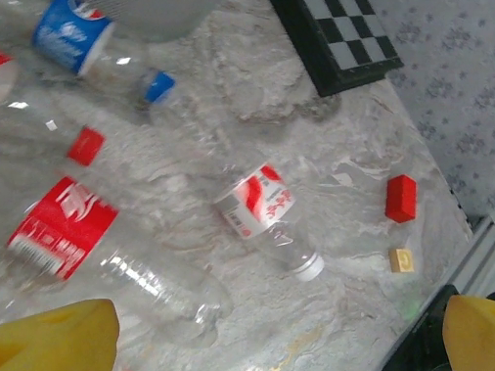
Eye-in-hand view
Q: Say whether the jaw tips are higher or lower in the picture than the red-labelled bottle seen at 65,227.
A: Lower.
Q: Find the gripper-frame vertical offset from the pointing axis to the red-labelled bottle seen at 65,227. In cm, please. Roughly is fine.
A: Down 7 cm.
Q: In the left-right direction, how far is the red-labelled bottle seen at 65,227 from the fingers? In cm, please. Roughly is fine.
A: Left 14 cm.
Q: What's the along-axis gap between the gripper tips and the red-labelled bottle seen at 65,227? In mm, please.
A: 142 mm.
